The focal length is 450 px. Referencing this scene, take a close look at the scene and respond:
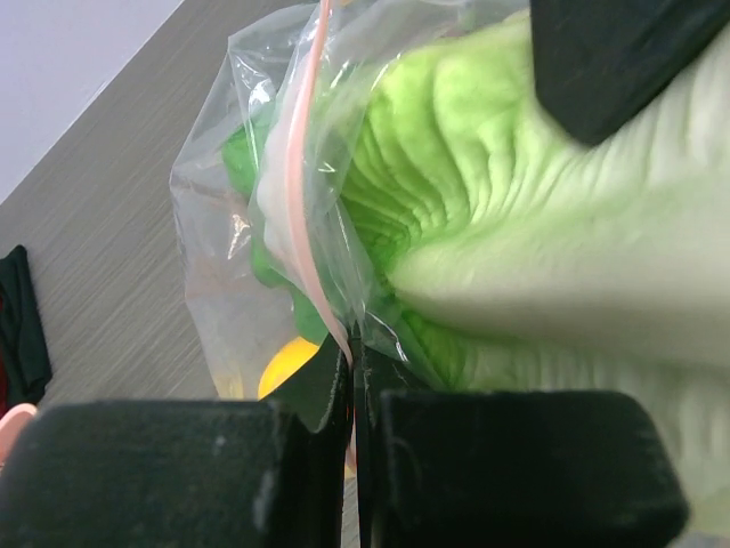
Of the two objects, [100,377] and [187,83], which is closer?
[100,377]

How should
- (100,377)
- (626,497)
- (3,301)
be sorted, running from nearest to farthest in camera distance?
(626,497) → (100,377) → (3,301)

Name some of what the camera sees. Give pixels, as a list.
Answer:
- pink zip strip [298, 194]
- bag [285, 365]

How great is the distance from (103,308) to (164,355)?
0.110 m

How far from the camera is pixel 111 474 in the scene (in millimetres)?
30

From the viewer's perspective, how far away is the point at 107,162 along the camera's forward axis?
0.522 m

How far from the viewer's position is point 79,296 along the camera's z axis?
46.5 cm

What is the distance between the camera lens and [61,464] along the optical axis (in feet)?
0.100

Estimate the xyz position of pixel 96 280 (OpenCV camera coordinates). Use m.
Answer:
(-0.280, 0.004, 0.460)

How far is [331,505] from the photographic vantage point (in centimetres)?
6.1

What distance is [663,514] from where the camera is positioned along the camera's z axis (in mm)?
29

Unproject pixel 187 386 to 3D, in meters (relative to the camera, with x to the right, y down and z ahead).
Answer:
(-0.145, 0.089, 0.362)

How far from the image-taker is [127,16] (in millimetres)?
545

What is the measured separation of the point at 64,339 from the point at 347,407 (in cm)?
47.3

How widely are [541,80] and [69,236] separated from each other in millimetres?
575

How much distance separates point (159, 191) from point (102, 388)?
0.658ft

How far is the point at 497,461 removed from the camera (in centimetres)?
3.1

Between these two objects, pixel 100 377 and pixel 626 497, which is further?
pixel 100 377
